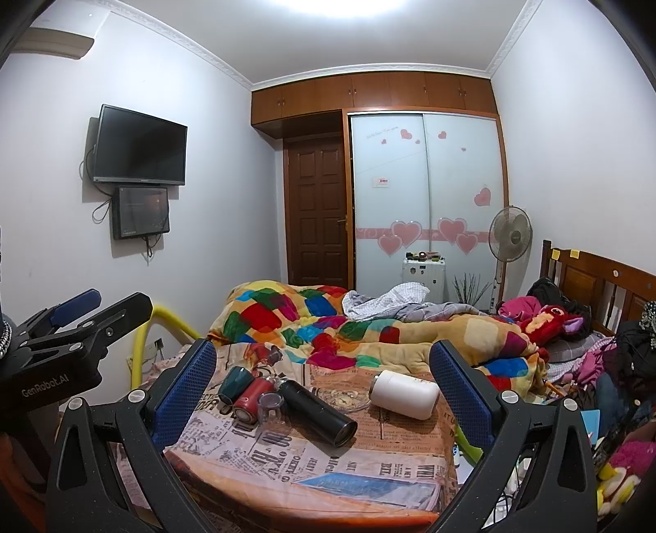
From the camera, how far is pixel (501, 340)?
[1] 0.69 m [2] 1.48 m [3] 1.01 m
[1]

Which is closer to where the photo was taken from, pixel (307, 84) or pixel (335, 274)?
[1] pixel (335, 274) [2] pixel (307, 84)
[2]

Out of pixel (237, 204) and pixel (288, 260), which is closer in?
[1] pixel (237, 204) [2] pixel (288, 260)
[1]

